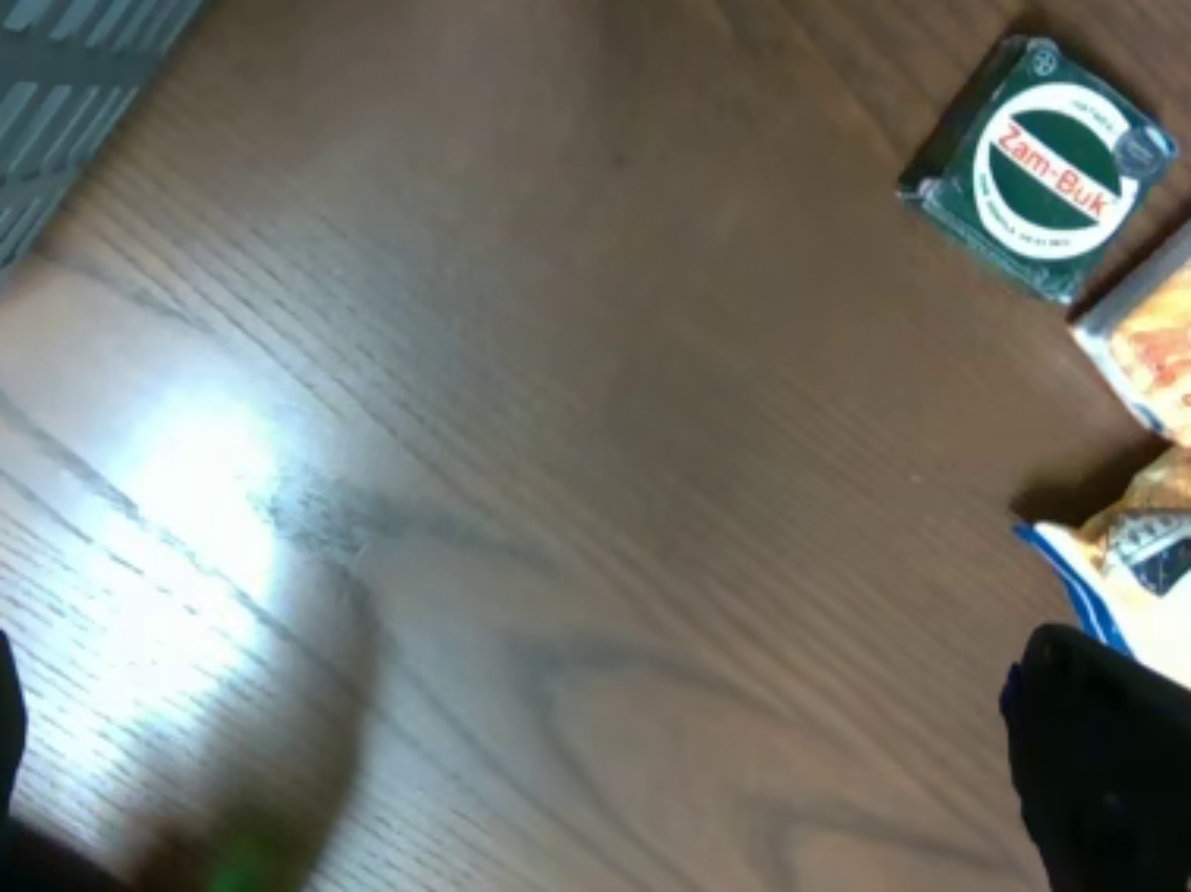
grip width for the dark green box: 6.5 cm
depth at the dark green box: 32.7 cm
